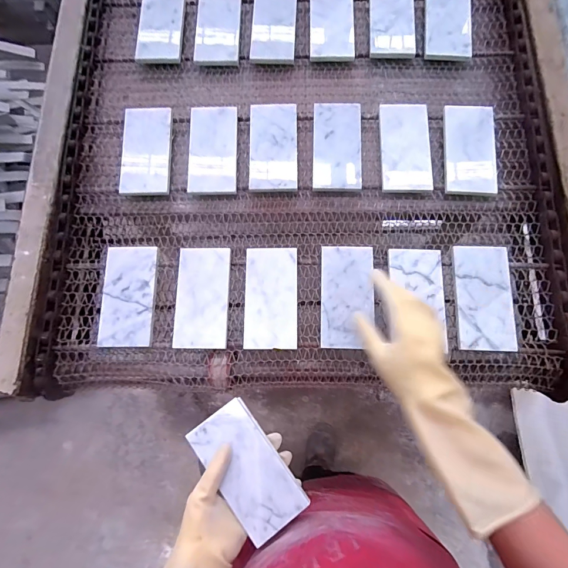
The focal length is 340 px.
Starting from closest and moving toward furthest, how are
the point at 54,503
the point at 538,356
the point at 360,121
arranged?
the point at 538,356 → the point at 360,121 → the point at 54,503

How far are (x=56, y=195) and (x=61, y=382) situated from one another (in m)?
0.301

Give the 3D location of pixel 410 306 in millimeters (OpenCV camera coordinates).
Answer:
(143, 27, 383)

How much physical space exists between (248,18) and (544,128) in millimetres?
574

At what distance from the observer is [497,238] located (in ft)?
1.776

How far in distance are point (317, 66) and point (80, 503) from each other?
4.630 ft

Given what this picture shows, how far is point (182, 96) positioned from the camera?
64.6 cm

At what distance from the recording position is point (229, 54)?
64.7 cm

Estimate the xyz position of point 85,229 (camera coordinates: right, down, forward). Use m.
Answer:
(-0.319, -0.085, 0.569)

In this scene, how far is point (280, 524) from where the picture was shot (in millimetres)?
383

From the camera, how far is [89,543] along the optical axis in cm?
106.2

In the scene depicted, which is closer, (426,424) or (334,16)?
(426,424)

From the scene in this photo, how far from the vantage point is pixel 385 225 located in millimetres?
547

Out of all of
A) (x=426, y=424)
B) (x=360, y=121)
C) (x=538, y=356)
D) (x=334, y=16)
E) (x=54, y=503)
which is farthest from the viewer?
(x=54, y=503)

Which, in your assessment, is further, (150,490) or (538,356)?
(150,490)

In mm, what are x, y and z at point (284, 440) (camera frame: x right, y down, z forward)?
(1, 499, 1059)

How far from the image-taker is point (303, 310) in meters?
0.518

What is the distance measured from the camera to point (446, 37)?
63.7cm

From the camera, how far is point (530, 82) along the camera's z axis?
0.614 m

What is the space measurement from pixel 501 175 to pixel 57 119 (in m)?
0.760

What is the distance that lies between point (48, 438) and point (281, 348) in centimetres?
111.8

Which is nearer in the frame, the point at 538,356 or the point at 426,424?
the point at 426,424

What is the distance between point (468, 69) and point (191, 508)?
2.665ft
